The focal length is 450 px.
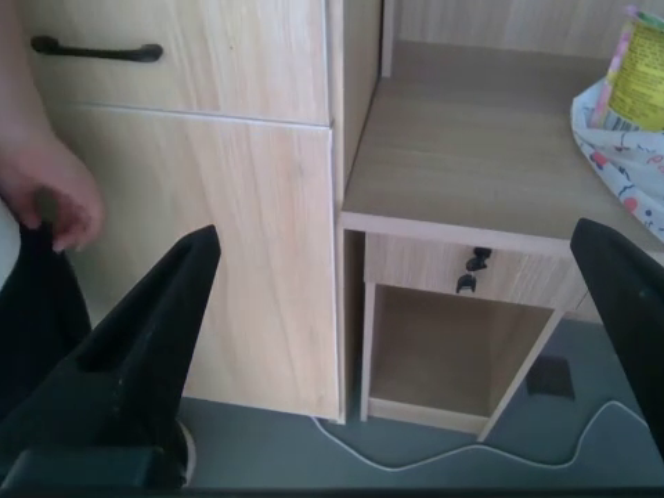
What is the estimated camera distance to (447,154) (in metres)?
0.585

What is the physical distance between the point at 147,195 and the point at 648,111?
2.013ft

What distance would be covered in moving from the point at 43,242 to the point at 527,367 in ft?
2.266

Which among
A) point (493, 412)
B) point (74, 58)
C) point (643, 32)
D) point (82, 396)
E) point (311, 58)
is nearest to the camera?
point (82, 396)

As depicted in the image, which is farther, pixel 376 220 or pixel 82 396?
pixel 376 220

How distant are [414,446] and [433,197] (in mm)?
678

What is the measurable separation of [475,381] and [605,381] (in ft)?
1.194

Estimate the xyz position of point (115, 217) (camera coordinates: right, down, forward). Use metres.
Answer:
(-0.279, -0.039, 0.599)

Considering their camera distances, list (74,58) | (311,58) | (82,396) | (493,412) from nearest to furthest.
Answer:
(82,396) → (311,58) → (74,58) → (493,412)

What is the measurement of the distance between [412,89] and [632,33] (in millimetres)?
284

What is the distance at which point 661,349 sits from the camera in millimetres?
87

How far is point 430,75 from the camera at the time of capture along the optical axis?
711mm

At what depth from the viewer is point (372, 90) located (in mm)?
662

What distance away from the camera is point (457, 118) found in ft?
2.089

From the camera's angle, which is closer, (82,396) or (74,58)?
(82,396)

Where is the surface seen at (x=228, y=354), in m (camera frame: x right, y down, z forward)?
(-0.185, 0.193, 0.825)

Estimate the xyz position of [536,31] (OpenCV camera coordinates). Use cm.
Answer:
(33.5, -35.6, 73.3)

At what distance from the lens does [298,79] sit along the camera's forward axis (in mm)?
413

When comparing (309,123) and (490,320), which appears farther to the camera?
(490,320)

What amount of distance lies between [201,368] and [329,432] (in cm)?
33.1

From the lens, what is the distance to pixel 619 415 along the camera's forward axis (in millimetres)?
1006

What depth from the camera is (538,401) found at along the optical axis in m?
1.037

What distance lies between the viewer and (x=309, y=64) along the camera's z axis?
40.0 centimetres
